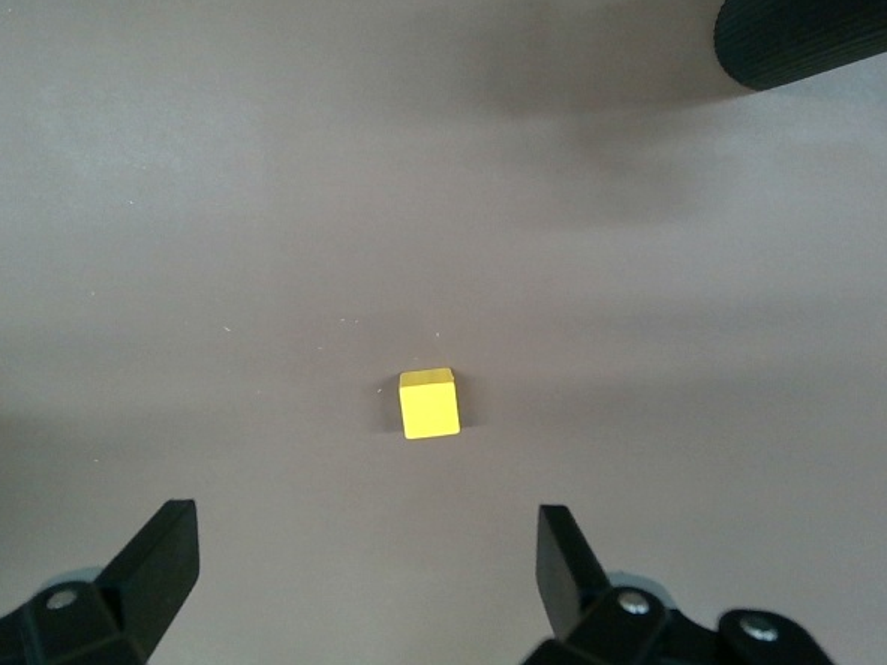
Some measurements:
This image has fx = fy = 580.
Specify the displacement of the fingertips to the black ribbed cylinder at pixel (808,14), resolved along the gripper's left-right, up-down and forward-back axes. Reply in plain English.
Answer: The displacement from the fingertips to the black ribbed cylinder at pixel (808,14) in the end-effector frame is 27.7 cm to the right, 22.8 cm up and 24.4 cm forward.
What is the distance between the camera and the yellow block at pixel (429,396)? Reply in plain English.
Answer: The yellow block at pixel (429,396) lies at roughly 51.3 cm from the camera.
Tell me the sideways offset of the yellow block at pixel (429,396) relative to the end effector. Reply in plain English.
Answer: The left/right displacement of the yellow block at pixel (429,396) relative to the tool tip is 3.0 cm to the right.
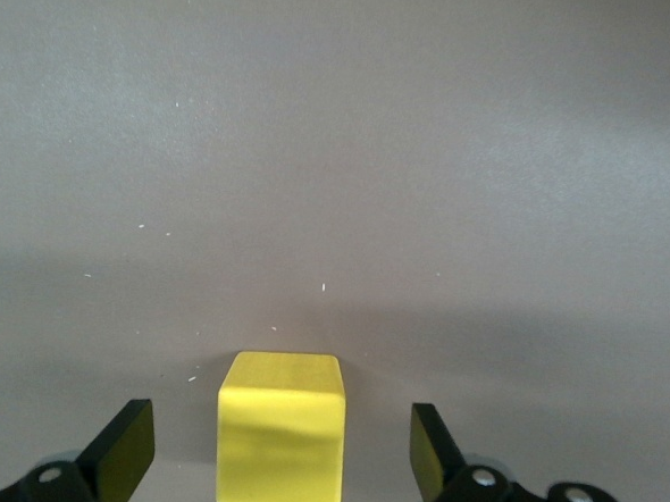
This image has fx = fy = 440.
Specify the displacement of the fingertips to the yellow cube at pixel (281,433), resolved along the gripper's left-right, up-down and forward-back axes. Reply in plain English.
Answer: The displacement from the fingertips to the yellow cube at pixel (281,433) in the end-effector frame is 0.2 cm to the left, 0.8 cm down and 0.1 cm forward.
